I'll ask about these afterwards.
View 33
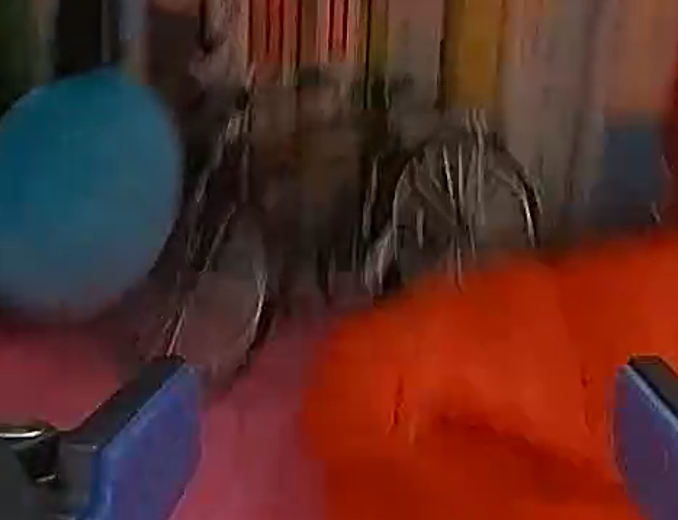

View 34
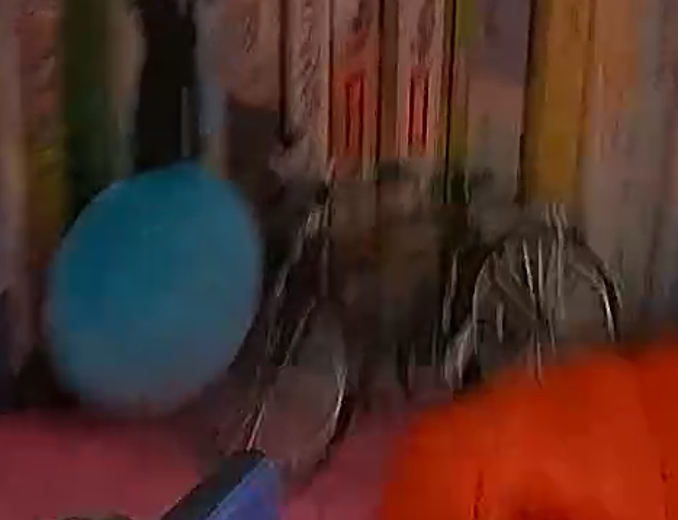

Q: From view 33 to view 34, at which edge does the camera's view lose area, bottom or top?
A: bottom
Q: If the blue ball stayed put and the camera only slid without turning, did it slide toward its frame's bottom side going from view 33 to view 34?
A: no
